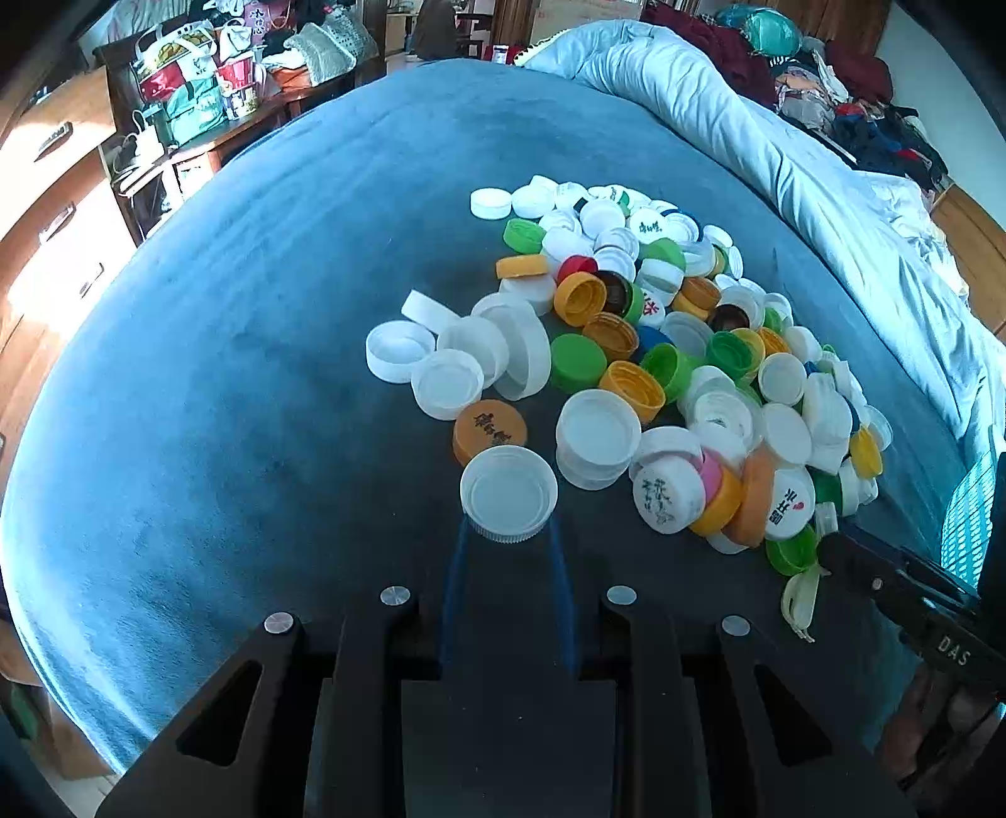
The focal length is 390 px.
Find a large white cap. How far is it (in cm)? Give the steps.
Position in the image: (507, 493)
Opposite edges: (459, 494), (558, 494)
Apparent size = 558 - 459 = 99 px
Actual size ≈ 3.1 cm
Distance from the camera = focal length * actual size / apparent size = 390 * 3.1 / 99 = 12.2 cm
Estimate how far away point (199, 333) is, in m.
0.165
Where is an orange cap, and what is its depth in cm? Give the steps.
Position in the image: (488, 430)
Opposite edges: (452, 439), (521, 416)
Apparent size = sqrt((521 - 452)^2 + (439 - 416)^2) = 73 px
Actual size ≈ 2.9 cm
Distance from the camera = focal length * actual size / apparent size = 390 * 2.9 / 73 = 15.5 cm
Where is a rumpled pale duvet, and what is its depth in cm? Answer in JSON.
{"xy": [785, 175], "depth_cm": 40.3}
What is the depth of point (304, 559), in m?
0.122
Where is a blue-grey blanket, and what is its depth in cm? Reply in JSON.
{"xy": [253, 352], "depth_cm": 16.4}
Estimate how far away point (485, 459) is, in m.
0.126
